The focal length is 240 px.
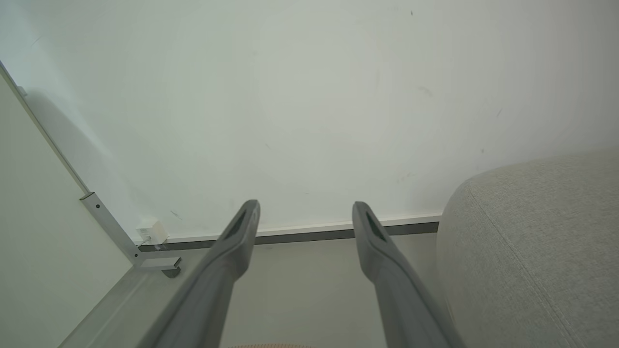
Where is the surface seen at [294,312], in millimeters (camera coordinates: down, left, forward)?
(319, 35, 628)

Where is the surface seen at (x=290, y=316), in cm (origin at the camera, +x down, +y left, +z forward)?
(32.6, 4.6, 62.1)

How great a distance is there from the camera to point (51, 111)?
756 mm

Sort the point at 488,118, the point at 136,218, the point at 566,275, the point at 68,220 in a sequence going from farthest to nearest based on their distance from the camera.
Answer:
the point at 136,218 → the point at 68,220 → the point at 488,118 → the point at 566,275

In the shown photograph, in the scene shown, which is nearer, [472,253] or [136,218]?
[472,253]

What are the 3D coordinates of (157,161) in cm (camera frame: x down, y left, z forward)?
(-10.7, 50.1, 78.5)

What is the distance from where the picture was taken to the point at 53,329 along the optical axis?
601mm

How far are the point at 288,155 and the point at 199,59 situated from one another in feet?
1.081

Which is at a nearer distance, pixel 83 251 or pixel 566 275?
pixel 566 275

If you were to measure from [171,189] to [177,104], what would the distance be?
1.044ft

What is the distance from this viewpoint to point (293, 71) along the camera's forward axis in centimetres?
56.3

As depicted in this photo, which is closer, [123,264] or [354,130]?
[354,130]

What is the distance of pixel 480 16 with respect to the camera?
0.441 m

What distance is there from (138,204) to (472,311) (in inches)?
42.50

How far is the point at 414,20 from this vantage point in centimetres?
46.7

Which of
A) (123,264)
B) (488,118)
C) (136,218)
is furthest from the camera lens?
(136,218)

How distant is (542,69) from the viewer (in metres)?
0.464

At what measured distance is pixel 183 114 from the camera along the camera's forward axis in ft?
2.222

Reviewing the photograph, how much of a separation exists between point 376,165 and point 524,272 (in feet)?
1.464

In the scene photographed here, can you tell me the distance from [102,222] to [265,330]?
63.9 cm

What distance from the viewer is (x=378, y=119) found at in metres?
0.586

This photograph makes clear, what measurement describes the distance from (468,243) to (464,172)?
1.200 feet

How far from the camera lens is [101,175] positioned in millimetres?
869
